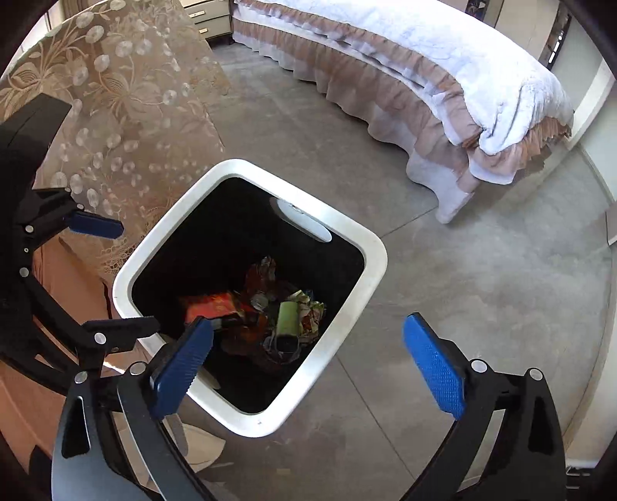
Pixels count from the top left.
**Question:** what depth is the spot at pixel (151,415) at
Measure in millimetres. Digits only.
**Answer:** 43

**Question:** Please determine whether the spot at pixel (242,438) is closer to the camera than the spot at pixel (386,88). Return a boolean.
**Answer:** True

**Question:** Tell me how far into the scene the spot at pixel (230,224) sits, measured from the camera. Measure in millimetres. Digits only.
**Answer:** 297

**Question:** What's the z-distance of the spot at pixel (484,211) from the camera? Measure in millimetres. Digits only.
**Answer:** 587

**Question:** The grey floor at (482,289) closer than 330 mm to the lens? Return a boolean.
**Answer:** False

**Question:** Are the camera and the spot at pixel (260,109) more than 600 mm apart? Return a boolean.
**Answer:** True

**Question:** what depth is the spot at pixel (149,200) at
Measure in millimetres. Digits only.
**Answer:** 381

